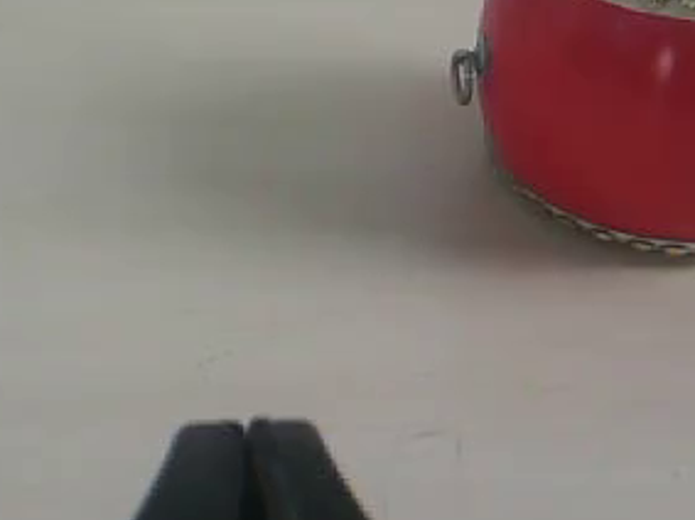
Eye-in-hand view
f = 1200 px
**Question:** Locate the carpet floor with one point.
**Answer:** I can't see the carpet floor here.

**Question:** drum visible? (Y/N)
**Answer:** Y.

